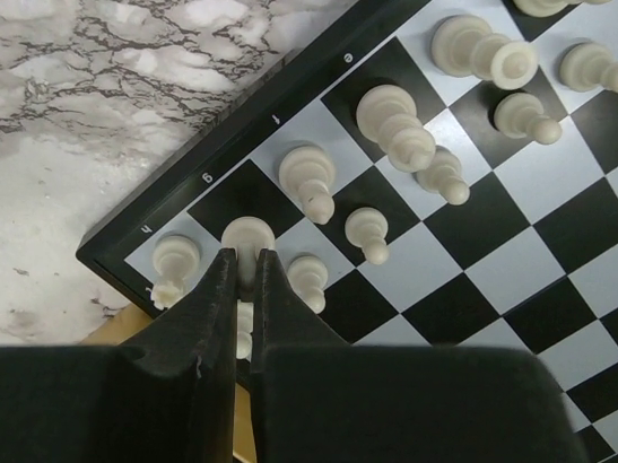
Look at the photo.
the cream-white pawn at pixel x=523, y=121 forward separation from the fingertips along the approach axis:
4.2cm.
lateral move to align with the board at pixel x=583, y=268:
Right by 13.6cm.
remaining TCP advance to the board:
2.5cm.
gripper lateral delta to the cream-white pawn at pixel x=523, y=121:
Right by 9.1cm.
